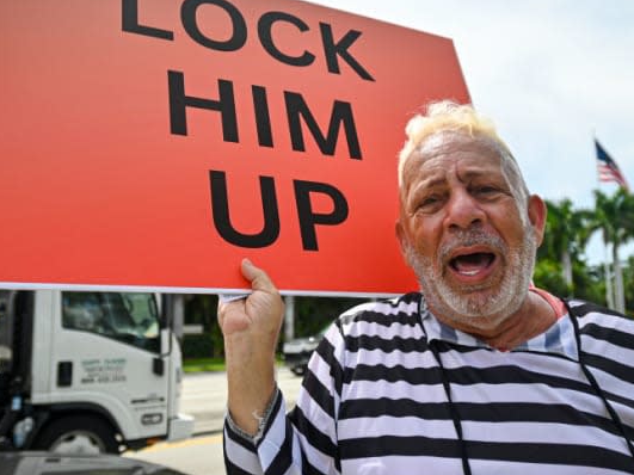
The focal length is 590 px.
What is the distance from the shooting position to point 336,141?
1529 mm

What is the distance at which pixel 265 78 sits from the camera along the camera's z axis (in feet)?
4.82

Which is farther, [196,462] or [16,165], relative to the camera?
[196,462]

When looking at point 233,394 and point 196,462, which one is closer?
point 233,394

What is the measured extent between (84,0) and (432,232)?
951 millimetres

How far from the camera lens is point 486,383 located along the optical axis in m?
1.23

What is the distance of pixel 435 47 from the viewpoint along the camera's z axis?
6.07ft

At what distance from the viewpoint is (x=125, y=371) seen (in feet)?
19.6

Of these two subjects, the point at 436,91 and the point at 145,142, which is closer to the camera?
the point at 145,142

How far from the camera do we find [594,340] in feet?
4.29

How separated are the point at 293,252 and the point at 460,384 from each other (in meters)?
0.45

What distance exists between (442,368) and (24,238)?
88 cm

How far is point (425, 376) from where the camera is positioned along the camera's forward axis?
1.25 metres

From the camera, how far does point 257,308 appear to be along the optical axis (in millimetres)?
1197

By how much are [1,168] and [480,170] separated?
101 centimetres

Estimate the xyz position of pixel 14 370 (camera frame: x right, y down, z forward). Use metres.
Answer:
(-2.94, 1.29, 5.66)

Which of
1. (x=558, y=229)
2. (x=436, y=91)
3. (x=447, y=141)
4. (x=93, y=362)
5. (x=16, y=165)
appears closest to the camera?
(x=16, y=165)

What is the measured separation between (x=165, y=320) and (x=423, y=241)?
5.34 m

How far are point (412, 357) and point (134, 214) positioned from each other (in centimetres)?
66

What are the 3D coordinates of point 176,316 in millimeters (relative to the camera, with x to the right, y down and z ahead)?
(-1511, 849, 6310)

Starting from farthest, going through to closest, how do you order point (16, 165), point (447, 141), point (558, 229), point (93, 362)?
point (558, 229) → point (93, 362) → point (447, 141) → point (16, 165)

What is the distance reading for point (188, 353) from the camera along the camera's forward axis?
2488 cm

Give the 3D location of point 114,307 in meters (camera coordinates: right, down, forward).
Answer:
(-2.07, 0.71, 5.98)
